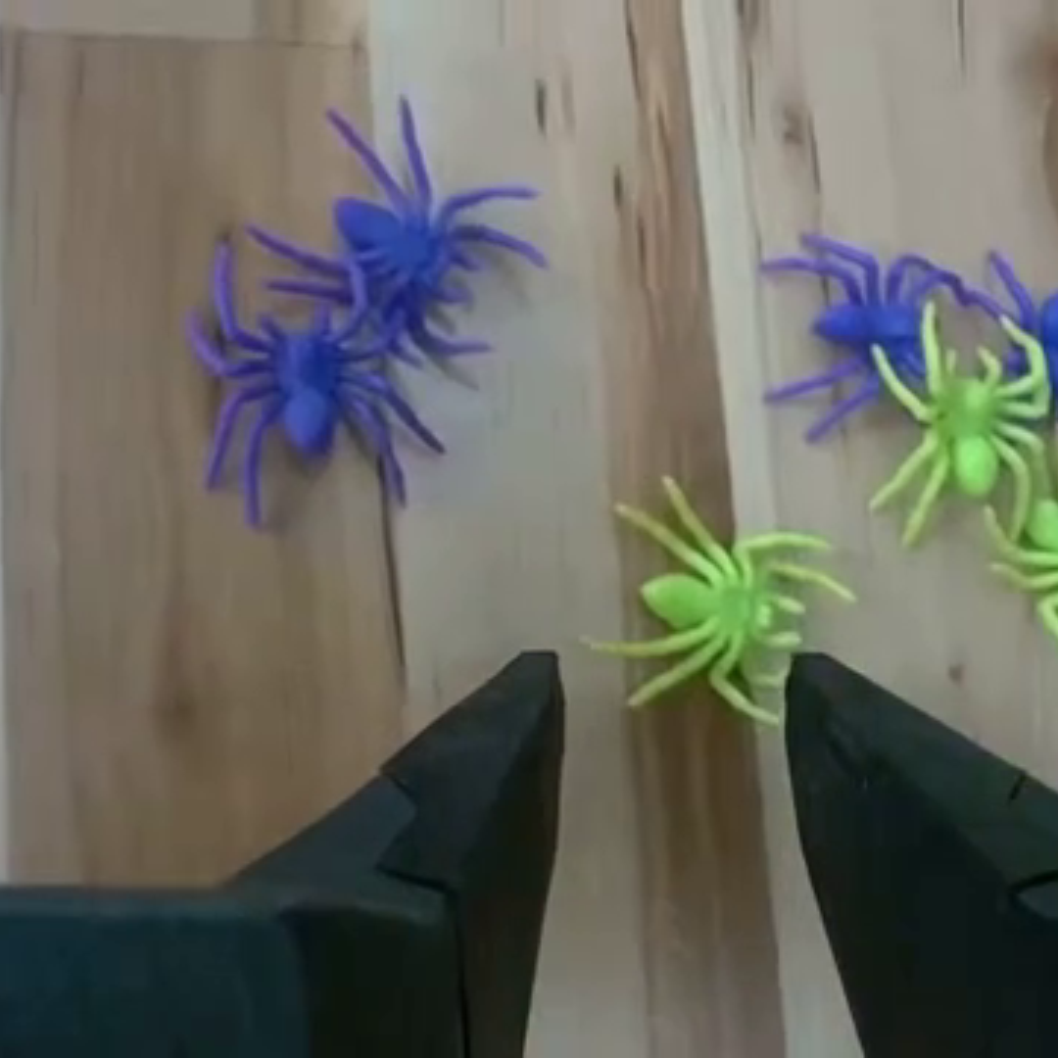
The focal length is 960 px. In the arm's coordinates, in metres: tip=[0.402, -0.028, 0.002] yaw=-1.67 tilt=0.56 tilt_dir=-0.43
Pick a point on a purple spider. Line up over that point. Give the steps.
Purple spider: at (292, 371)
Where the gripper would land: (660, 703)
Gap right in the image ≈ -0.045 m
Gap up in the image ≈ 0.039 m
Image right, in the arm's axes = (cos(yaw), sin(yaw)) = (cos(-1.67), sin(-1.67)) = (-0.099, -0.995)
Image up, in the arm's axes = (-sin(yaw), cos(yaw)) = (0.995, -0.099)
Move = gap right × image right + gap up × image up = -0.045 × (-0.099, -0.995) + 0.039 × (0.995, -0.099) = (0.043, 0.041) m
New position = tip + move = (0.402, -0.028) + (0.043, 0.041) = (0.445, 0.013) m
Length of the move = √(0.043² + 0.041²) = 0.059 m
Lined up already (within 0.02 m)? 0.059 ≥ 0.02, so no
